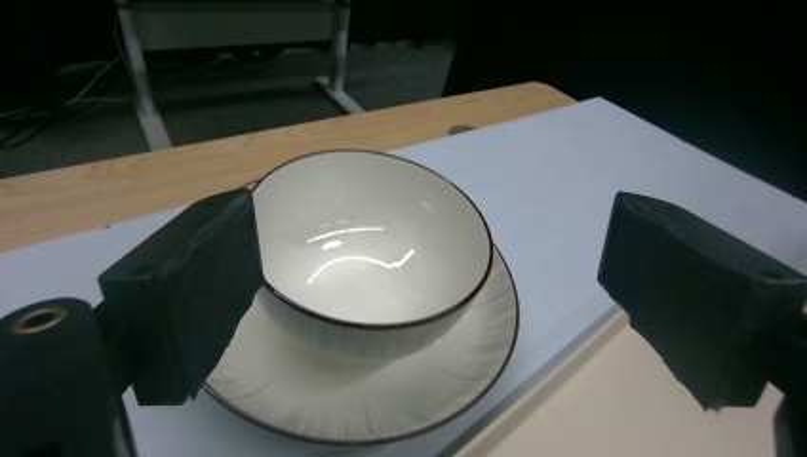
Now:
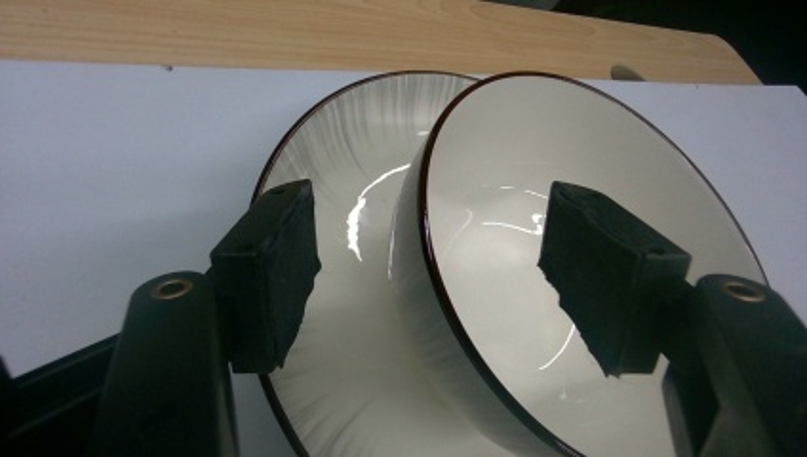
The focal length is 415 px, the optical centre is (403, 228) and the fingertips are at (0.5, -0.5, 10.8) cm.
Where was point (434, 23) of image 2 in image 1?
[300, 143]
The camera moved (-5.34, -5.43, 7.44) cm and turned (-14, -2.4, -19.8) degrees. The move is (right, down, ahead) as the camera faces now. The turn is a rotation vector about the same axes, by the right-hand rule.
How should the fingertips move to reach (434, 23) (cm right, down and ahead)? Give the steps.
Match in image 1: (300, 143)
Lens distortion: small
Corrected for the turn = (300, 143) rotated by (14, 2.4, 19.8) degrees = (365, 2)
Shift in x = 365 − 434 = -69 px
Pixels from centre = 365 − 403 = -38 px
Depth = (focal length × move right − pixels from centre × move ahead) ÷ shift = (415 × (-5.34) − (-38) × 7.44) ÷ (-69) = (-2216.1 − (-282.72)) ÷ (-69) = -1933.38 ÷ (-69) = 28.0 cm
Right of the camera = (x − centre x) × depth ÷ focal length = (434 − 403) × 28.0 ÷ 415 = 2.1 cm
Down from the camera = (y − centre y) × depth ÷ focal length = (23 − 228) × 28.0 ÷ 415 = -13.8 cm
From the fingertips = (right, down, depth) − fingertips = (2.1, -13.8, 28.0) − (0.5, -0.5, 10.8) = (1.6, -13.3, 17.2) cm
Would the fingertips close on that exact spot? no
